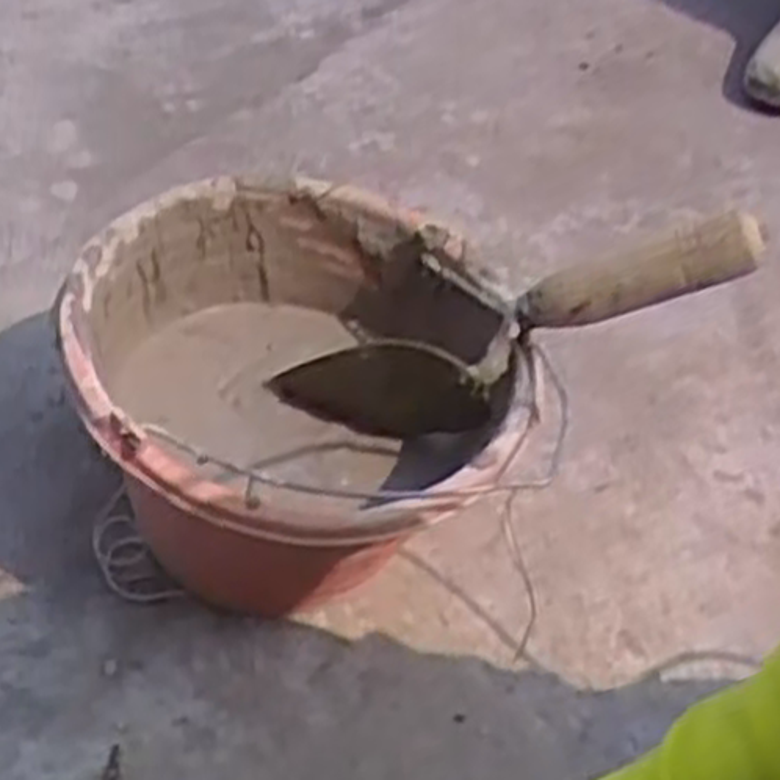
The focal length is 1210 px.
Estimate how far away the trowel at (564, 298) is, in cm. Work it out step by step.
Edges: (290, 405), (763, 235)
True span ≈ 25.6 cm
Span in the image = √((763 - 290)² + (405 - 235)²) = 503 px
Depth = focal length · true span / span in the image = 1210 · 25.6 / 503 = 61.6 cm
